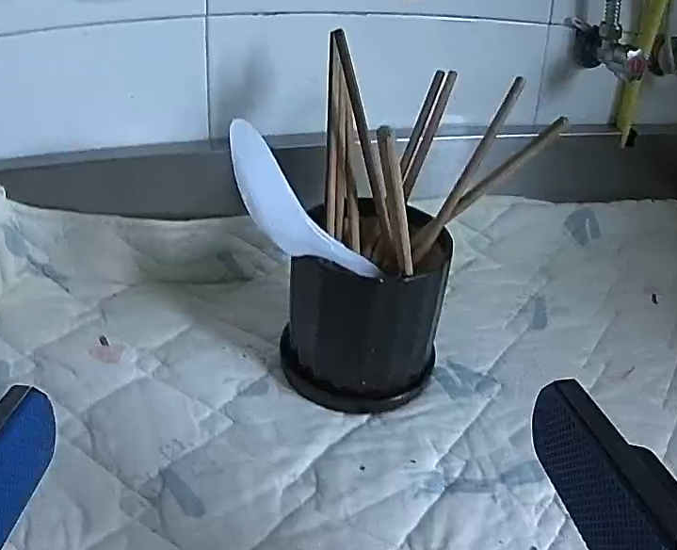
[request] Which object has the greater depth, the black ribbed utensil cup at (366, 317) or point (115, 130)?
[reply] Point (115, 130), I'd say.
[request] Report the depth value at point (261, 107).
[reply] Around 47.0 centimeters.
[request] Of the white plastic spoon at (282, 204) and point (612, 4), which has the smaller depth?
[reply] Looks like the white plastic spoon at (282, 204).
